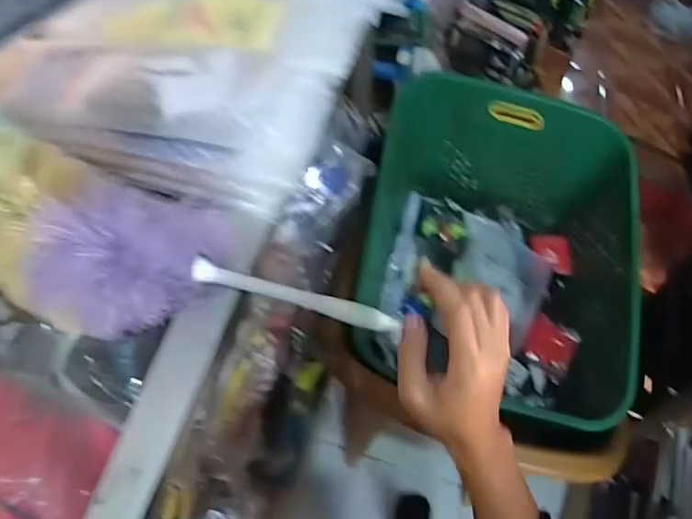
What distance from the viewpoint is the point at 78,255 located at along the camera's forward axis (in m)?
0.41

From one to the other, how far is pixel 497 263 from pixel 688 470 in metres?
0.56

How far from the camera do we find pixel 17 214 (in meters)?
0.40

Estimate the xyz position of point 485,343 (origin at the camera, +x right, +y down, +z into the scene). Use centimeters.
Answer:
(9.5, 5.4, 37.4)

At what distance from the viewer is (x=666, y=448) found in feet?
3.39

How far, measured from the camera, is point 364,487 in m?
1.36

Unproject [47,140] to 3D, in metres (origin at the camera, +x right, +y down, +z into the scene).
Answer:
(-0.275, -0.125, 0.478)

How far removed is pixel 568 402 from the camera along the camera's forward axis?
2.864ft

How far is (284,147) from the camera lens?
1.696ft

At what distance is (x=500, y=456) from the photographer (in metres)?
0.38

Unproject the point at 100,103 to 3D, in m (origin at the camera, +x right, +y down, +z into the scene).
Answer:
(-0.227, -0.159, 0.497)

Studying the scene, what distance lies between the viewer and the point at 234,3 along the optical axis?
0.57 m

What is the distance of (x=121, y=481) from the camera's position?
379 millimetres
